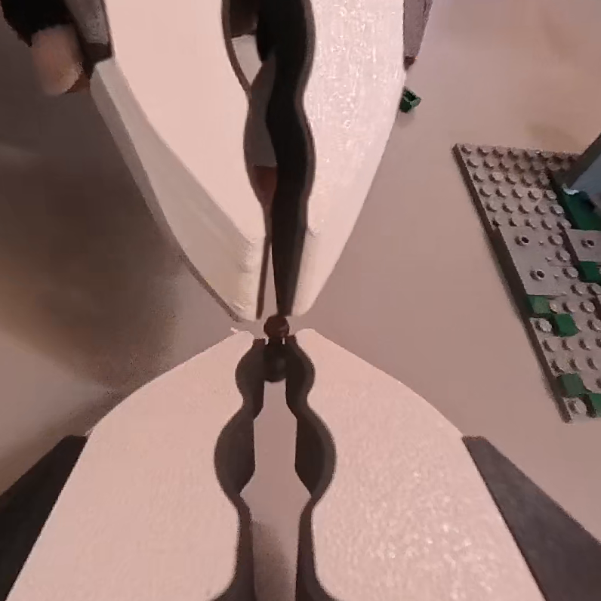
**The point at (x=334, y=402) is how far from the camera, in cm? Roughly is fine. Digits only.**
10

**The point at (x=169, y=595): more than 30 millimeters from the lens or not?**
yes

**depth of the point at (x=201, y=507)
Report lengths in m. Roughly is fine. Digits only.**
0.08

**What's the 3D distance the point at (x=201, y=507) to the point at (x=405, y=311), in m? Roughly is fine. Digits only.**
0.15

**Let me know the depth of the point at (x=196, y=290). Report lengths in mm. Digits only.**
192

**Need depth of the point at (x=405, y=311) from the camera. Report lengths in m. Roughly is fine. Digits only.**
0.21

